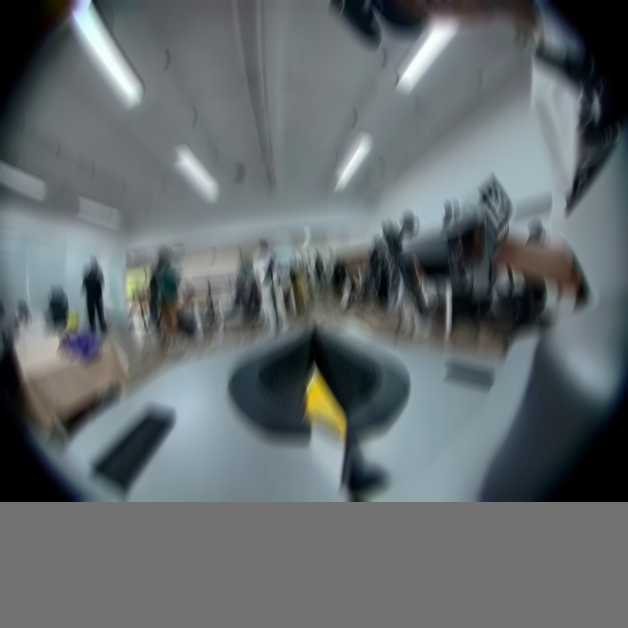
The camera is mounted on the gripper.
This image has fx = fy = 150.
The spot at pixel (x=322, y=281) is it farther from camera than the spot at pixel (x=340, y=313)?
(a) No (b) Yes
b
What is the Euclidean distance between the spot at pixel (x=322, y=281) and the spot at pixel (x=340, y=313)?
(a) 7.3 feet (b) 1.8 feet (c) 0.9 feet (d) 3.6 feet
a
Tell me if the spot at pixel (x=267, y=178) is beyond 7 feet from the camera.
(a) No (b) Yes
b
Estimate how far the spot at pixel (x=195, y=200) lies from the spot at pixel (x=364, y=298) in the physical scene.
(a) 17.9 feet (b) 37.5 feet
a
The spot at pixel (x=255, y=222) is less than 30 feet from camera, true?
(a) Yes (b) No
a
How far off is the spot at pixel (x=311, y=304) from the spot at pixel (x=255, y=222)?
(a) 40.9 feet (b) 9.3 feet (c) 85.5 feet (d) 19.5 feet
b
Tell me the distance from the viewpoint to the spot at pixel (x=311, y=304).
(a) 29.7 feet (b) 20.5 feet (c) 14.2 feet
c
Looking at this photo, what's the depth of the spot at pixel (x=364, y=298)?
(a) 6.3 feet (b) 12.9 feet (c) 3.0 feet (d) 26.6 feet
b
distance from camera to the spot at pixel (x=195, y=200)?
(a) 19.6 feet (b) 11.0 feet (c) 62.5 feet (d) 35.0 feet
b
